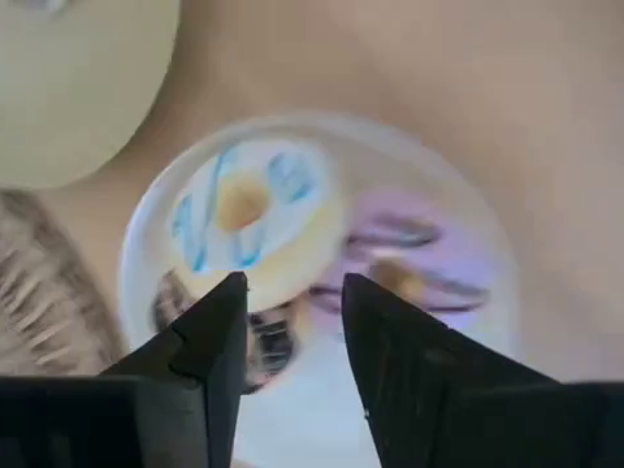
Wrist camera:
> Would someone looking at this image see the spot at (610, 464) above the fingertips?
no
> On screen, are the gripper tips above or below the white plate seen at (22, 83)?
below
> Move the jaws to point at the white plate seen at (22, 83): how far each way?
left 14.3 centimetres; up 5.1 centimetres
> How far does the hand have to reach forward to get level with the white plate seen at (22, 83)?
~16.0 centimetres
